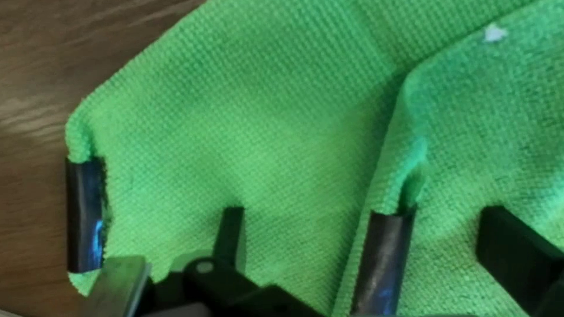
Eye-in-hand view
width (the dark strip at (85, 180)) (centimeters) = 1.2
